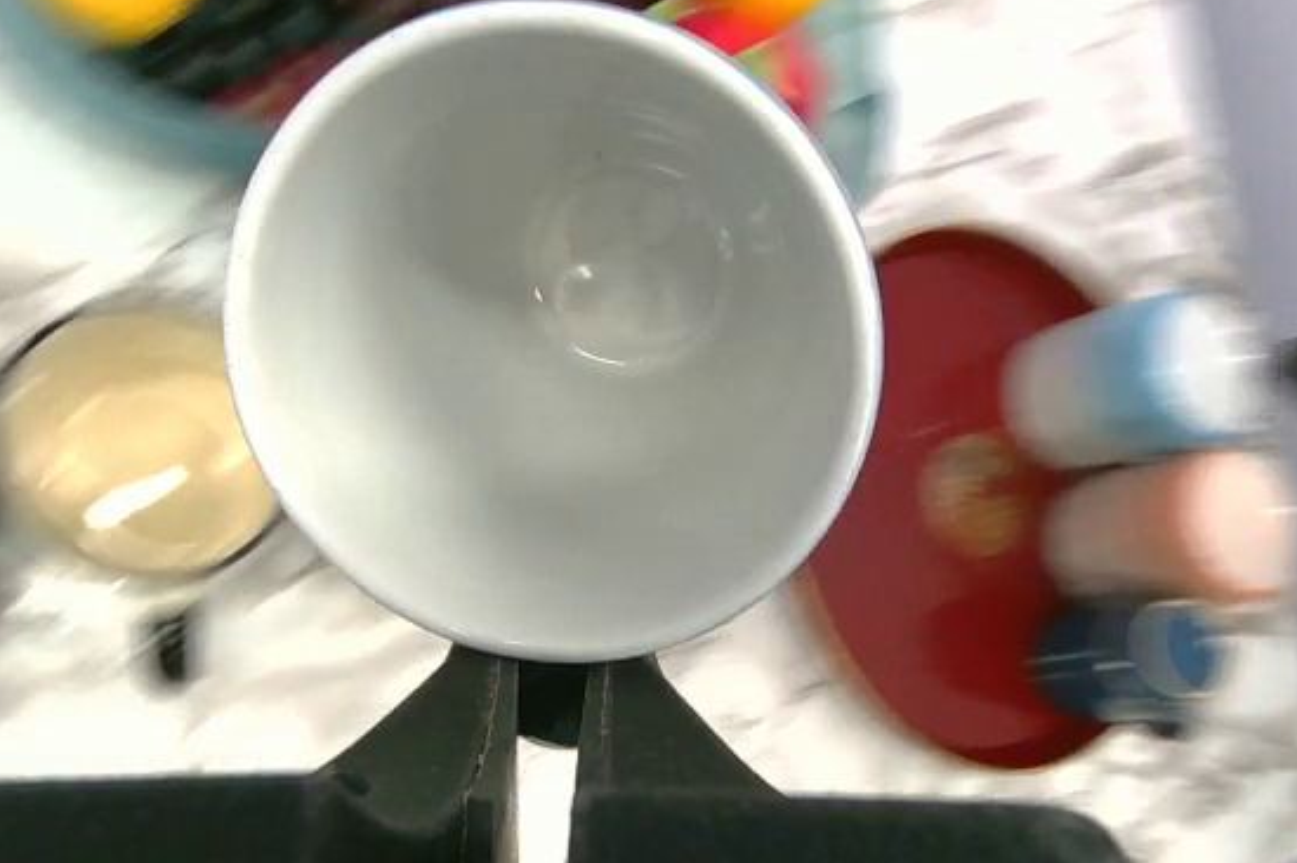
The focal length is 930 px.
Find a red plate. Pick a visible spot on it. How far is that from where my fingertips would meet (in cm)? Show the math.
Where the fingertips would meet: at (567, 618), depth ≈ 14.9 cm
Red plate: at (927, 585), depth ≈ 49.7 cm
Ahead = object depth - fingertip depth = 49.7 - 14.9 = 34.8 cm
Right of the fingertips ≈ 17.9 cm
Down from the fingertips ≈ 2.7 cm
Distance = √(ahead² + right² + down²) = √(34.8² + 17.9² + 2.7²) = 39.2 cm
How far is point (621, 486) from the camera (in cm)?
12.8
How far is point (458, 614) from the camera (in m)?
0.106
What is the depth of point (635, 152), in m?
0.116
